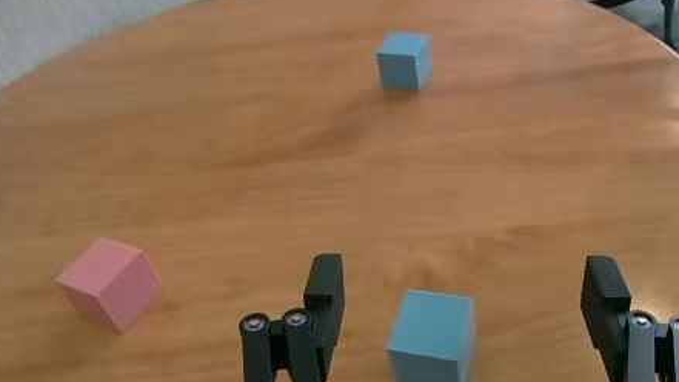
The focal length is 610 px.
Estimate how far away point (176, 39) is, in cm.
56.0
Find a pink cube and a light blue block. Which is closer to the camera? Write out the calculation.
Pink cube: at (110, 284), depth ≈ 29.0 cm
Light blue block: at (404, 53), depth ≈ 43.3 cm
Depths: 29.0 < 43.3
Answer: pink cube
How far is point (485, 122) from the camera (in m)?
0.407
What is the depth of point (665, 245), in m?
0.309
